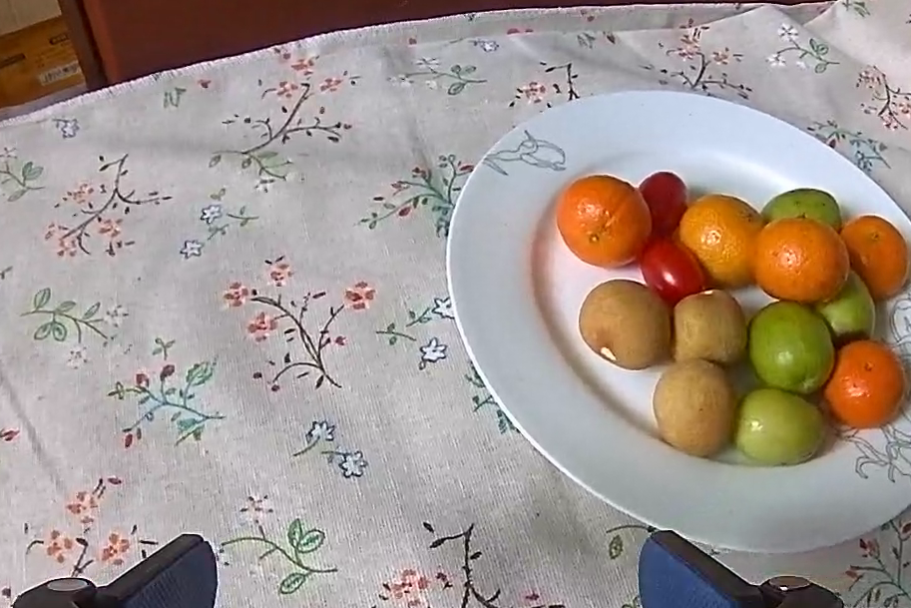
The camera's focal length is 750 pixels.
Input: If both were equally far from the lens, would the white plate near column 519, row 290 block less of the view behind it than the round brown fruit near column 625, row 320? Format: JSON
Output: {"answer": "no"}
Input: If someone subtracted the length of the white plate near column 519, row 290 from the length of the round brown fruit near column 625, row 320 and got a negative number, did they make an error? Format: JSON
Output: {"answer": "no"}
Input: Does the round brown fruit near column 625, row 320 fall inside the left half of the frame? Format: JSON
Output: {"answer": "no"}
